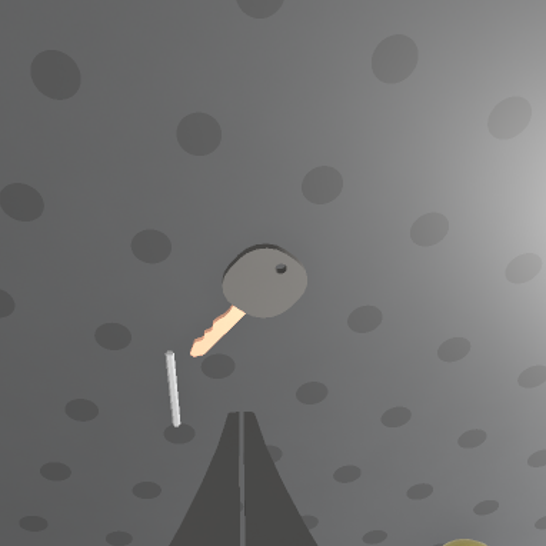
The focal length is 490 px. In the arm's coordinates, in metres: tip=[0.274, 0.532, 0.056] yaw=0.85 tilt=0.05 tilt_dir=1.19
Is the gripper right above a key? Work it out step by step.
Key: pixel (256, 289)
Going straight down, the gripper lands at: (233, 305)
Gap right in the picture ~ 0.009 m
Gap up in the picture ~ 0.007 m
Picture right, in the arm's axes = (cos(yaw), sin(yaw)) = (cos(0.85), sin(0.85)) = (0.660, 0.751)
Picture up, in the arm's axes = (-sin(yaw), cos(yaw)) = (-0.751, 0.660)
Move = gap right * picture right + gap up * picture up = 0.009 * (0.660, 0.751) + 0.007 * (-0.751, 0.660) = (0.001, 0.011) m
Goal = tip + move = (0.274, 0.532) + (0.001, 0.011) = (0.275, 0.543) m
Length of the move = sqrt(0.001**2 + 0.011**2) = 0.011 m
Lined up (within 0.02 m)? 0.011 < 0.02, so yes
